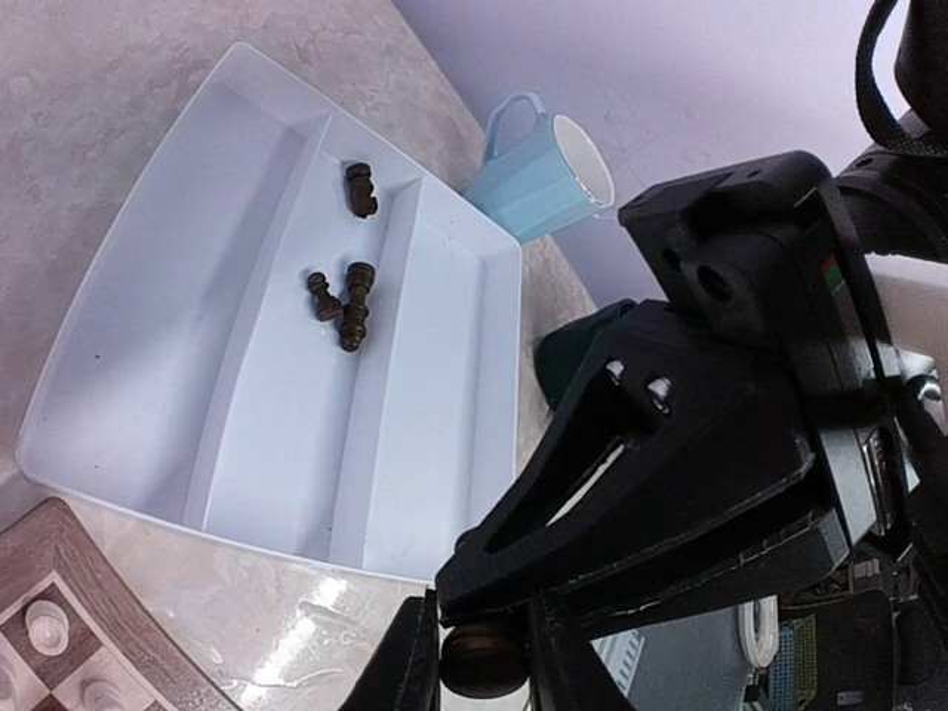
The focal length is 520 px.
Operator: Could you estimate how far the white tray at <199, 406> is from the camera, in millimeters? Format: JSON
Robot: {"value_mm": 224}
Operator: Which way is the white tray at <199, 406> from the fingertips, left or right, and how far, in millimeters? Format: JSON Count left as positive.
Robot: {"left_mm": 131}
